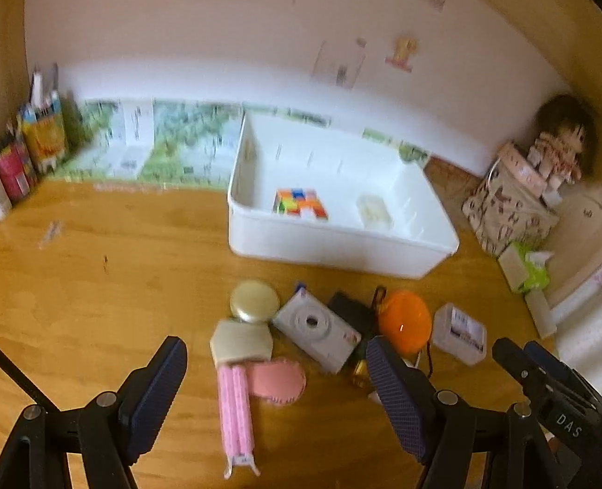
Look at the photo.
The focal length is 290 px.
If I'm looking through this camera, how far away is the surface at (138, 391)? 6.8 centimeters
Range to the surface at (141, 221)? 34.6 centimeters
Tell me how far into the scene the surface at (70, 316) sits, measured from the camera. 23.2 centimeters
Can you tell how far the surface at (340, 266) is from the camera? 37.6 centimeters
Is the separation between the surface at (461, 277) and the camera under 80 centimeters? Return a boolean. true
